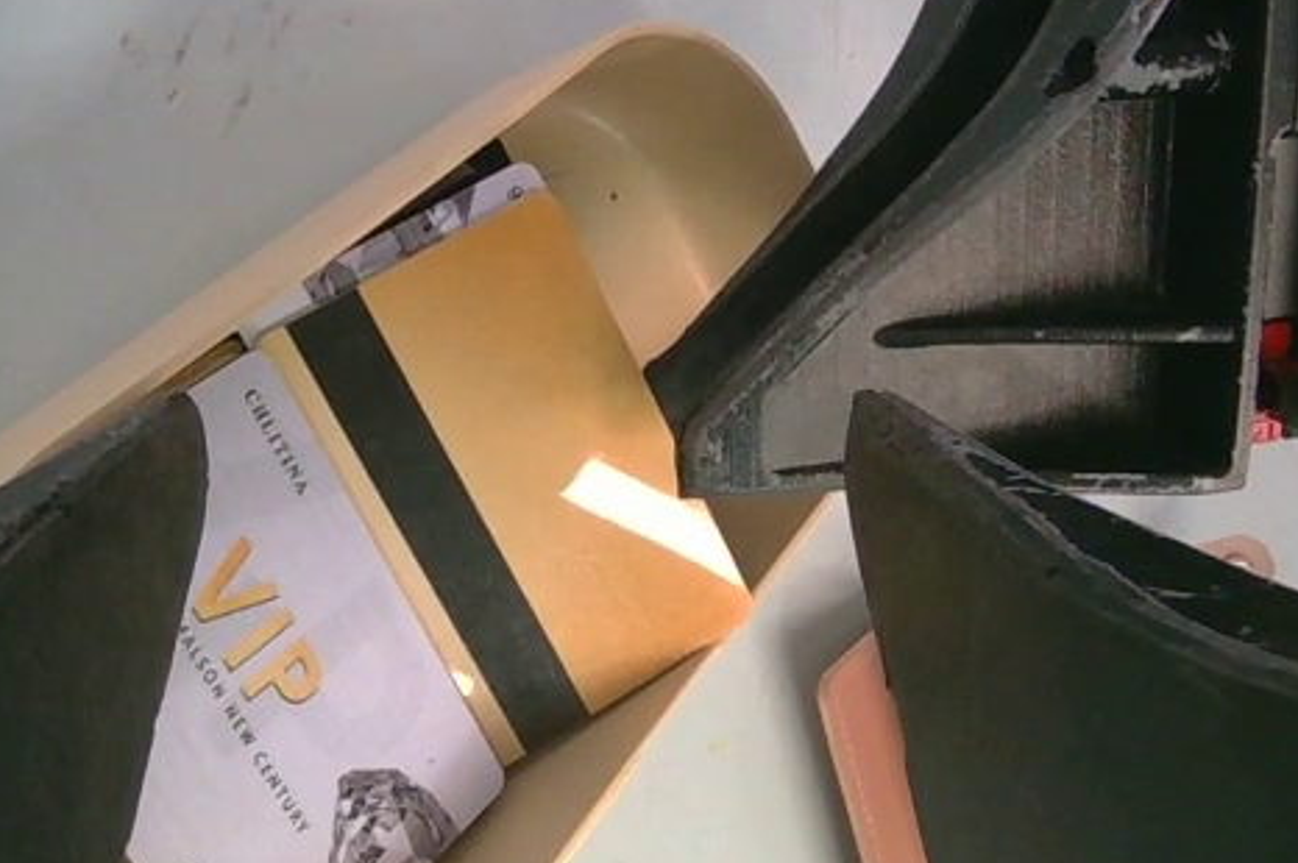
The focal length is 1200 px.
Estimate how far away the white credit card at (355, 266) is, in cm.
19.9
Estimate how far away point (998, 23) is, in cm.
19.0
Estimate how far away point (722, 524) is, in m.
0.241
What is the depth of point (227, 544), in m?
0.175
